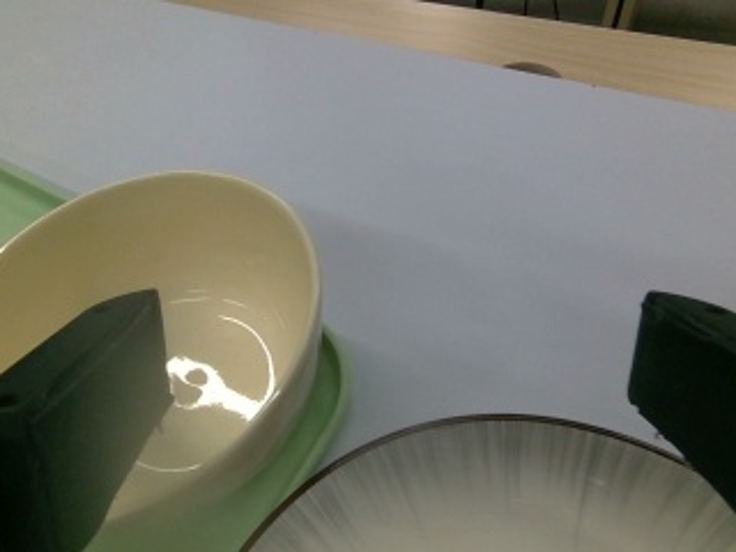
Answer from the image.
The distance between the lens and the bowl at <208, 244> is 7.6 inches.
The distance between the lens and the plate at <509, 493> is 5.9 inches.
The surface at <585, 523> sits 5.7 inches from the camera.
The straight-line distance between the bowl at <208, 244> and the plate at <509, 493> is 5.4 inches.
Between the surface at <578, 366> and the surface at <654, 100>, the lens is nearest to the surface at <578, 366>.
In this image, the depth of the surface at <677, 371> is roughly 3.2 inches.
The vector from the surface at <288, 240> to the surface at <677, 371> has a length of 4.7 inches.
